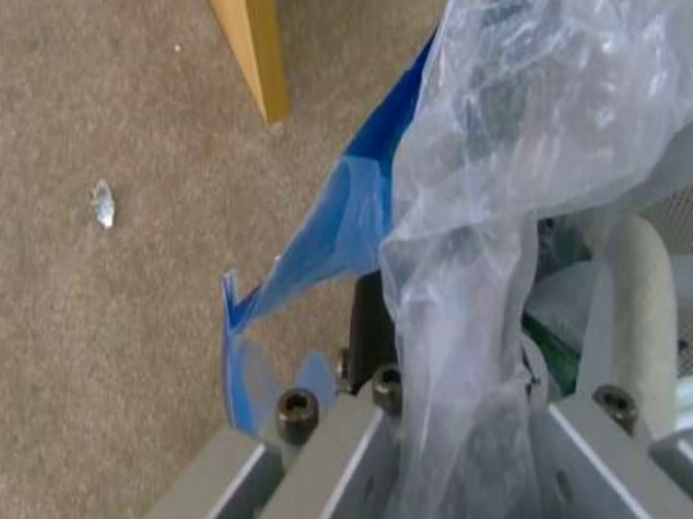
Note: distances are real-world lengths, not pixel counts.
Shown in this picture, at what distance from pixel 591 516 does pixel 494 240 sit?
44mm

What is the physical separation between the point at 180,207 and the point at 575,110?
436 millimetres

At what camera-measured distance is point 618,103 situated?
9.9cm

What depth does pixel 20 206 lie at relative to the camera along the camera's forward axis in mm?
480

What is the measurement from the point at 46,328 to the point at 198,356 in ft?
0.46

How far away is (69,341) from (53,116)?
189mm

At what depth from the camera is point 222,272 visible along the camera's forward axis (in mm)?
462

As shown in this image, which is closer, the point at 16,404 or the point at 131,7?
the point at 16,404

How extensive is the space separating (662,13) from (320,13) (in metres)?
0.50

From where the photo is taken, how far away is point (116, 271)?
1.513ft

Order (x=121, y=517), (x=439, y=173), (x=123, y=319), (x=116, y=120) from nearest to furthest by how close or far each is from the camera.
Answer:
(x=439, y=173) → (x=121, y=517) → (x=123, y=319) → (x=116, y=120)

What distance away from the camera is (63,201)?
48.1 cm

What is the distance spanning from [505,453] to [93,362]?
43.2 centimetres

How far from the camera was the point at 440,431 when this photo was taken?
0.09 metres

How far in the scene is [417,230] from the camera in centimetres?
10.8

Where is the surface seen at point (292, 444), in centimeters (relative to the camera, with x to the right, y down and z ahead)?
(-1.1, 2.8, 9.5)

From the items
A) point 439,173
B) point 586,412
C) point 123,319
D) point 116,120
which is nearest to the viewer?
point 586,412

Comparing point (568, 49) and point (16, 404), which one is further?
point (16, 404)

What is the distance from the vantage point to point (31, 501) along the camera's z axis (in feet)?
1.32

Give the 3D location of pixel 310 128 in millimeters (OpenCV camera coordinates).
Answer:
(-38, -104, 509)

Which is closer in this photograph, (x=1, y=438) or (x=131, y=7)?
(x=1, y=438)

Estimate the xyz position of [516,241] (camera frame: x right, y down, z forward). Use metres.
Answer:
(0.037, -0.003, 0.102)

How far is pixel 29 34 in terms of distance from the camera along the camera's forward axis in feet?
1.77
